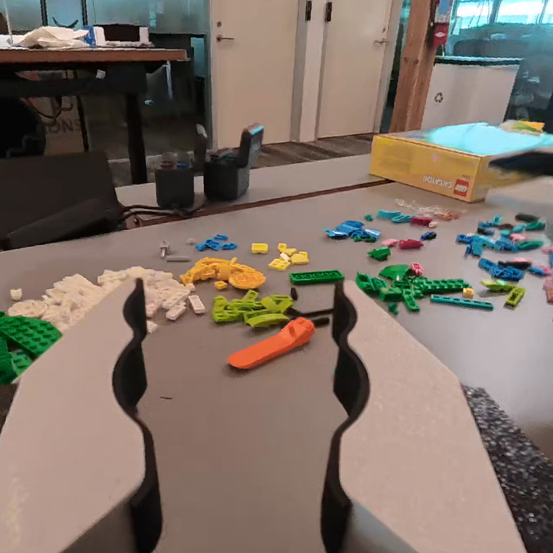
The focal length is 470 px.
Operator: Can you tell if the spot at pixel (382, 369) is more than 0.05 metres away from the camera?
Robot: Yes.
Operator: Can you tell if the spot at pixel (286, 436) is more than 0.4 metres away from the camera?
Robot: No.
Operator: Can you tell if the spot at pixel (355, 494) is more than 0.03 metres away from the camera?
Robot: Yes.
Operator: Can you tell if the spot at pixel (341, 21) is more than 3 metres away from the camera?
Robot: Yes.
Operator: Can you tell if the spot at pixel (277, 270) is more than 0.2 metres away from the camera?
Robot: Yes.
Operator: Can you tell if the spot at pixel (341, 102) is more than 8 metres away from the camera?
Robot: No.
